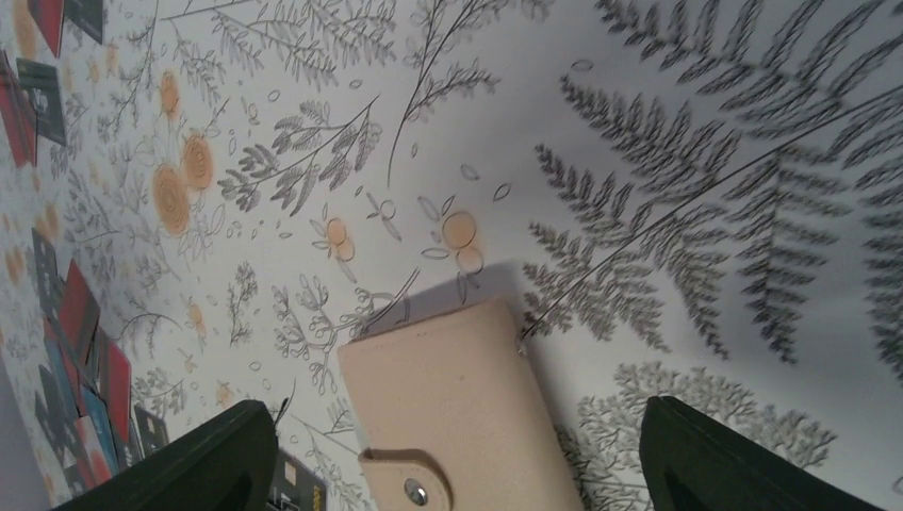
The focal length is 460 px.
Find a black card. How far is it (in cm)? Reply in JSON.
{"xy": [38, 80], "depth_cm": 33.2}
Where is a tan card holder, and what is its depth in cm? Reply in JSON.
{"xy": [462, 455], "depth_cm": 13.8}
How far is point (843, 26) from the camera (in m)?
0.084
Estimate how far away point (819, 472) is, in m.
0.099
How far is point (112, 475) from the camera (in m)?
0.415
